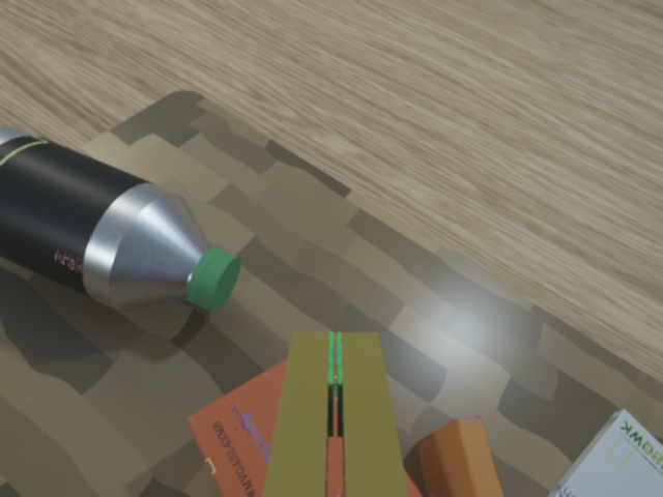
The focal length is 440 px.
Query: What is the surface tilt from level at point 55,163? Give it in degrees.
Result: 14
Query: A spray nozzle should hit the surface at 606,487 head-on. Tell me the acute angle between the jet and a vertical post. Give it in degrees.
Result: 0
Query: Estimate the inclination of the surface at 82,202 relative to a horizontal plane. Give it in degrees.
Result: 10
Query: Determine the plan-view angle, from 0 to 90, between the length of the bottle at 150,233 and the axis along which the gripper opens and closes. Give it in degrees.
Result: 22
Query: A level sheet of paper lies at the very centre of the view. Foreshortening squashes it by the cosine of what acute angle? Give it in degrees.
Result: 34
